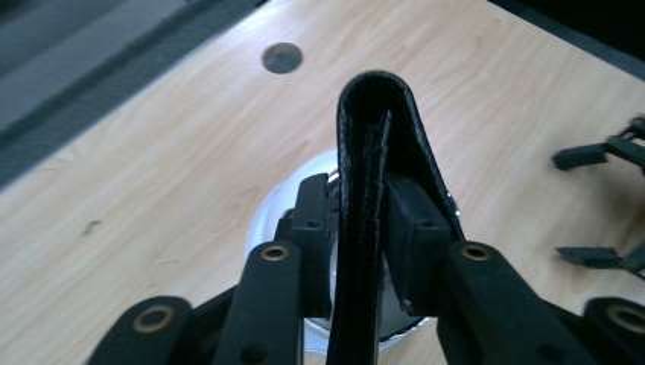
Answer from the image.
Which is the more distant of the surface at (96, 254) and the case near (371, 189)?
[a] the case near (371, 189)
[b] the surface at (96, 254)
b
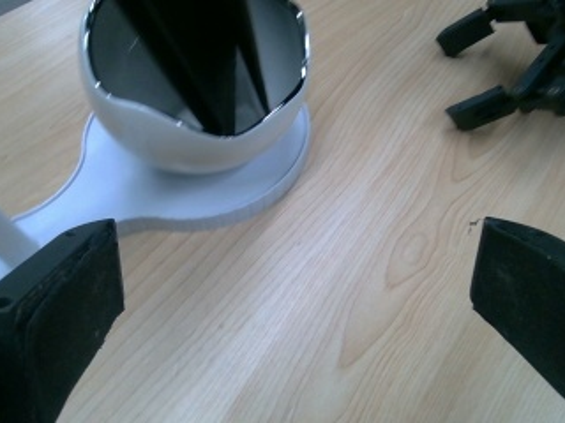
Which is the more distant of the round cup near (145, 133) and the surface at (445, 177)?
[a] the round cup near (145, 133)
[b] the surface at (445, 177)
b
